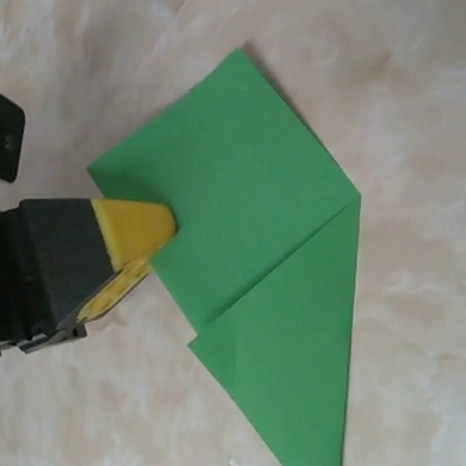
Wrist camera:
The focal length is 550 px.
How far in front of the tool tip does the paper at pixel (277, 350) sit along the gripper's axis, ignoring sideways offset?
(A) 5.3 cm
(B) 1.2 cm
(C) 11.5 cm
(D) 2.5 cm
C
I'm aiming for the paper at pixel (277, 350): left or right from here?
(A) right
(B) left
A
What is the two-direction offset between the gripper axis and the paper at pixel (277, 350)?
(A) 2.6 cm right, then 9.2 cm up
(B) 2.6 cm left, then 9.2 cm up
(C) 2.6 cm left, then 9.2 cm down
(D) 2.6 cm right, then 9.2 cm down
D
